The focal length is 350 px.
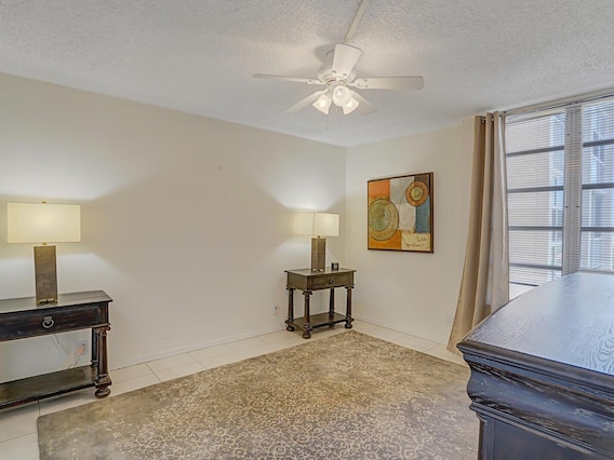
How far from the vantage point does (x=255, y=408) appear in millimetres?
2508

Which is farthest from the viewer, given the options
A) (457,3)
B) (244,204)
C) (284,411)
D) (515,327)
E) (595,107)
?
(244,204)

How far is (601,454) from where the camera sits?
0.53 metres

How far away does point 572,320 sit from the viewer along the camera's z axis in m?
0.96

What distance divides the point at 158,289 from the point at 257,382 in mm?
1318

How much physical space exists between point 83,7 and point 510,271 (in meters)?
3.84

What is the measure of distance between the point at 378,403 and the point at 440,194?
2.35 meters

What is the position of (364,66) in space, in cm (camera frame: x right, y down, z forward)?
(40, -113, 244)

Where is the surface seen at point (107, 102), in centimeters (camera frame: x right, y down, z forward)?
(-175, -112, 308)

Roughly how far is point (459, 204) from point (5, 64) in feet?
13.2

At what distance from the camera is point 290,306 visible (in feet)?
14.0

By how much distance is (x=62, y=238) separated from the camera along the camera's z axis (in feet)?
8.34

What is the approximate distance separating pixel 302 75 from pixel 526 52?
4.84 feet

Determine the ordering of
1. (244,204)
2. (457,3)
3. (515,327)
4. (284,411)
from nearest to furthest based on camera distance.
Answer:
(515,327), (457,3), (284,411), (244,204)

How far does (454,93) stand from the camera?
115 inches

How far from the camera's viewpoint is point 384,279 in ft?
14.9

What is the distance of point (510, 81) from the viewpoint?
268cm

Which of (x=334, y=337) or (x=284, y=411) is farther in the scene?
(x=334, y=337)

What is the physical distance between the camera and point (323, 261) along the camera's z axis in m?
4.34

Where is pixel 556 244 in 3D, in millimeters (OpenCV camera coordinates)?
(2201, 129, 3109)

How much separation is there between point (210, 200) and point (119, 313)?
4.49ft

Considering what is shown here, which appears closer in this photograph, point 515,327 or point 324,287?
point 515,327

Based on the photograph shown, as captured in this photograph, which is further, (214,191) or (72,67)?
(214,191)
